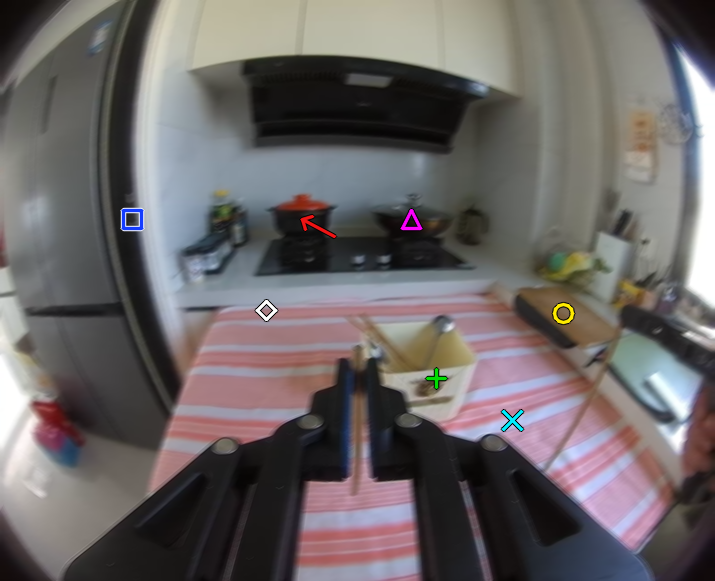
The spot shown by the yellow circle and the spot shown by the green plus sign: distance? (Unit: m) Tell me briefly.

Somewhere around 0.531 m.

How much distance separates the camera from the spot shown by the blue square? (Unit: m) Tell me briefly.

Depth: 0.520 m.

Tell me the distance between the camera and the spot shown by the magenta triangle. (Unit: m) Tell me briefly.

0.917 m or so.

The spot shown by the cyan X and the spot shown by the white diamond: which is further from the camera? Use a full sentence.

My answer is the spot shown by the white diamond.

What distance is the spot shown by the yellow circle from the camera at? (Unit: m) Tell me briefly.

Close to 0.609 m.

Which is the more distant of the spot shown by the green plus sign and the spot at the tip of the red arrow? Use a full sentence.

The spot at the tip of the red arrow lies farther out.

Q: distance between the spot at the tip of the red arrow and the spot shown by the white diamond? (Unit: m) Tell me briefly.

Estimated: 0.359 m.

